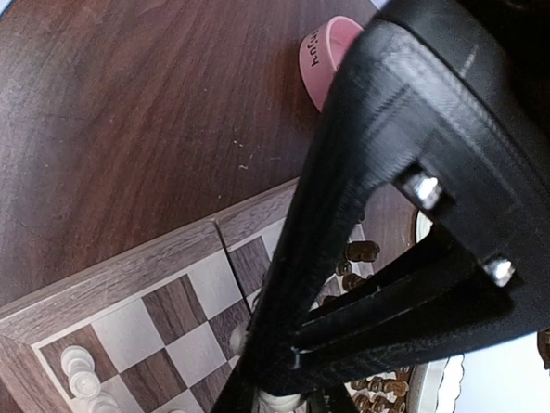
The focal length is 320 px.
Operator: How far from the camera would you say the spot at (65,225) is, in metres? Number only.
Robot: 0.145
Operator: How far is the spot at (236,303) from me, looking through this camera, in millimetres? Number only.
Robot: 184
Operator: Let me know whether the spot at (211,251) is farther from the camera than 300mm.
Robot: Nope
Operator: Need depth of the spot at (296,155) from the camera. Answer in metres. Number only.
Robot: 0.272
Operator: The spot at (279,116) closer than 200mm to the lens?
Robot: Nope
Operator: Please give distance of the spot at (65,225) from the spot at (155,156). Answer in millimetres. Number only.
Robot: 70
